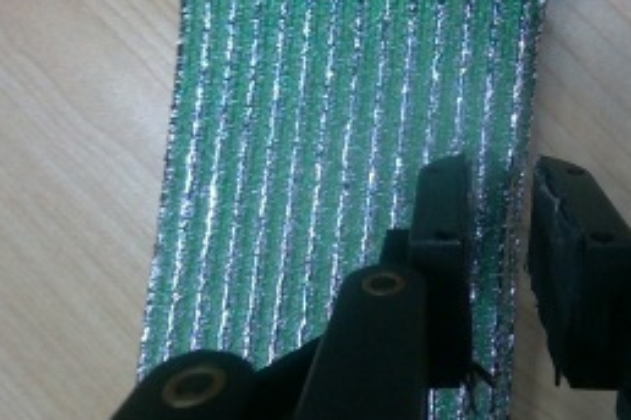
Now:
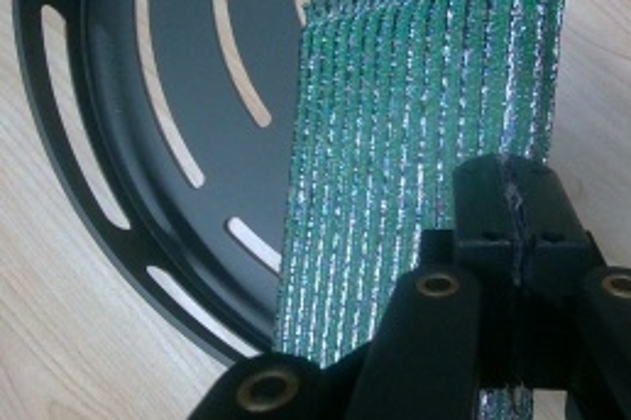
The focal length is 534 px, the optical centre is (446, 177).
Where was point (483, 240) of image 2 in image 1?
on the gripper
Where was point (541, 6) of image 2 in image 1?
moved
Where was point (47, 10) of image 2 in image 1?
out of view
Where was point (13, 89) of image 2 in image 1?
out of view
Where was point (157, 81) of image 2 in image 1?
out of view
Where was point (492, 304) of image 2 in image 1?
on the gripper
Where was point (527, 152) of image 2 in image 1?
moved
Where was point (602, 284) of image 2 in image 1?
on the gripper
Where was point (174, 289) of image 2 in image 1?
out of view
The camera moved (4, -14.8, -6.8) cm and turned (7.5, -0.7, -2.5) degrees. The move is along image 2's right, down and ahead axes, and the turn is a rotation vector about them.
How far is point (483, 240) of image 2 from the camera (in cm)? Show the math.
Match in image 1: it moves with the camera, so can't triangulate
Depth by eye ~ 8.0 cm
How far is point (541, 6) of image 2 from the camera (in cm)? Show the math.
Match in image 1: it moved, so can't triangulate
Depth by eye ~ 10.8 cm
